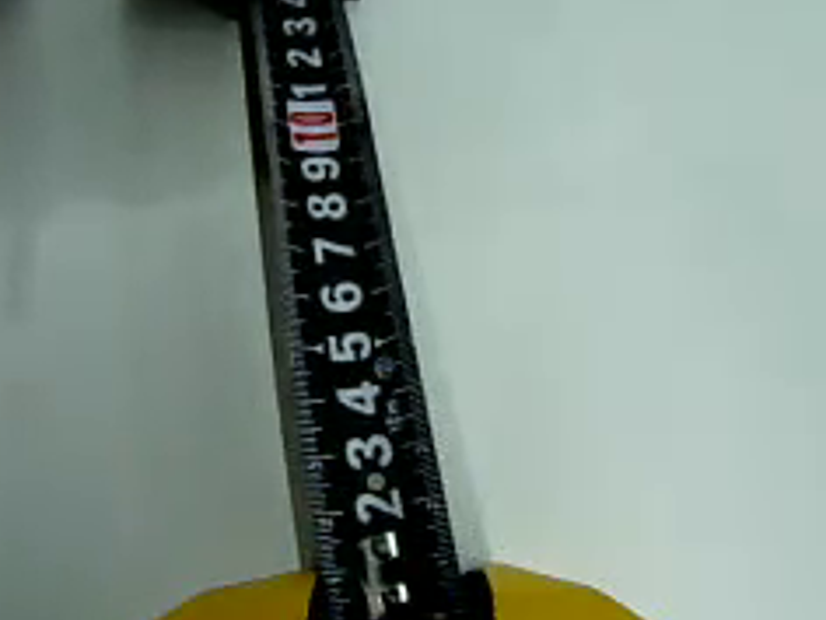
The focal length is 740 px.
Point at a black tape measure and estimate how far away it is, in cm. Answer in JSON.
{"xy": [358, 425], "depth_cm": 11.6}
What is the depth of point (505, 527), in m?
0.127
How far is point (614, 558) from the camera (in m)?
0.123
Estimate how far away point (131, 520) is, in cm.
12.9
